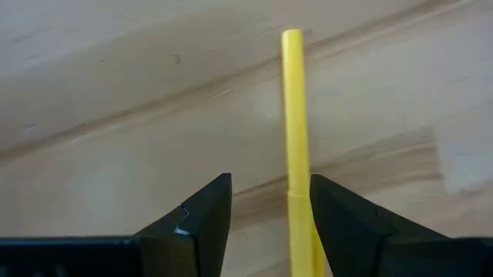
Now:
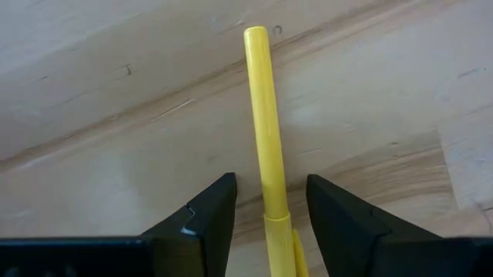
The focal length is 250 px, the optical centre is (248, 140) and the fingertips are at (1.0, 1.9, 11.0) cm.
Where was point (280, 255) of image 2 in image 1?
[300, 229]
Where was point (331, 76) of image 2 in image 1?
[350, 75]
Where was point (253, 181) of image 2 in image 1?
[278, 164]
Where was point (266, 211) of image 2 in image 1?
[290, 189]
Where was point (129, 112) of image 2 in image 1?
[174, 97]
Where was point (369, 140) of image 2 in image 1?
[378, 132]
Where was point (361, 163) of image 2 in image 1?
[371, 151]
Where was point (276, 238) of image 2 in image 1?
[298, 213]
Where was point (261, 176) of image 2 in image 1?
[288, 159]
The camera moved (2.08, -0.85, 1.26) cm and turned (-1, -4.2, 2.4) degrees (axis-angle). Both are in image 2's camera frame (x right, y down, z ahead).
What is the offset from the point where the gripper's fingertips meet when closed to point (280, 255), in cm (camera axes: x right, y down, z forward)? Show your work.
In image 1: (300, 229)
Lens distortion: small
With the camera's turn undone = (300, 229) rotated by (1, 4.2, -2.4) degrees = (323, 223)
Parallax in x = 323 - 280 = 43 px
Pixels from centre = 323 - 248 = 75 px
Depth = (focal length · move right - pixels from centre · move ahead) / parallax = (250 · 2.08 - 75 · 1.26) / 43 = (520 - 94.5) / 43 = 425.5 / 43 = 9.9 cm
Right of the camera = (x - centre x) · depth / focal length = (280 - 248) · 9.9 / 250 = 1.3 cm
Down from the camera = (y - centre y) · depth / focal length = (255 - 140) · 9.9 / 250 = 4.6 cm
From the fingertips = (right, down, depth) - fingertips = (1.3, 4.6, 9.9) - (1.0, 1.9, 11.0) = (0.3, 2.7, -1.1) cm
Would closing now pinch that exact spot? no
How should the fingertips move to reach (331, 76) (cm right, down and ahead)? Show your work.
In image 1: (350, 75)
Lens distortion: small
With the camera's turn undone = (350, 75) rotated by (1, 4.2, -2.4) degrees = (370, 63)
Parallax in x = 370 - 331 = 39 px
Pixels from centre = 370 - 248 = 122 px
Depth = (focal length · move right - pixels from centre · move ahead) / parallax = (250 · 2.08 - 122 · 1.26) / 39 = (520 - 153.72) / 39 = 366.28 / 39 = 9.4 cm
Right of the camera = (x - centre x) · depth / focal length = (331 - 248) · 9.4 / 250 = 3.1 cm
Down from the camera = (y - centre y) · depth / focal length = (76 - 140) · 9.4 / 250 = -2.4 cm
From the fingertips = (right, down, depth) - fingertips = (3.1, -2.4, 9.4) - (1.0, 1.9, 11.0) = (2.1, -4.3, -1.6) cm
Would closing now pinch that exact spot? no
